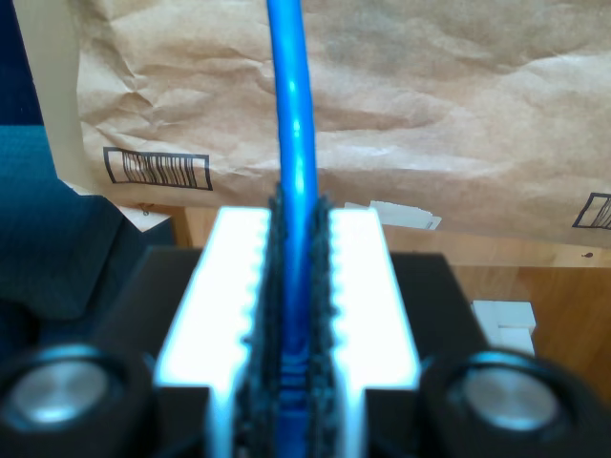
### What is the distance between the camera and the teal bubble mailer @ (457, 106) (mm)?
I can't find the teal bubble mailer in this picture.

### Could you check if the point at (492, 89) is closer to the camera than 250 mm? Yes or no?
no

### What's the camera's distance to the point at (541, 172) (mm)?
Seen from the camera, the point at (541, 172) lies at a depth of 414 mm.

